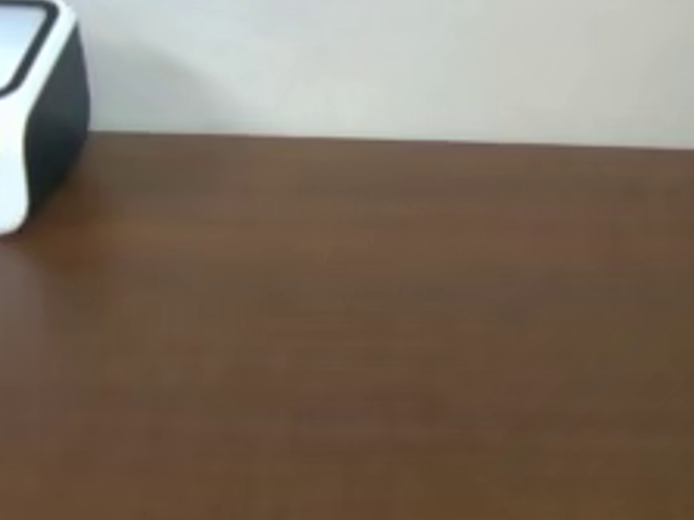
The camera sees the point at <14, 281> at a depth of 0.49 m.
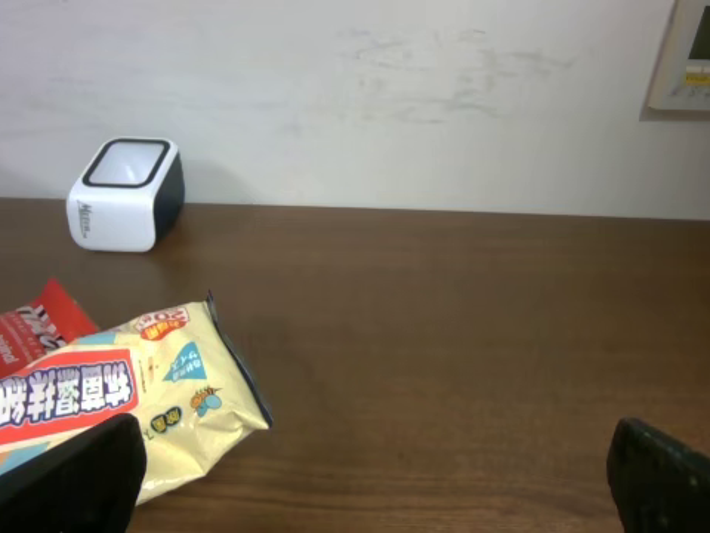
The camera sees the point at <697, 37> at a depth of 0.51 m.
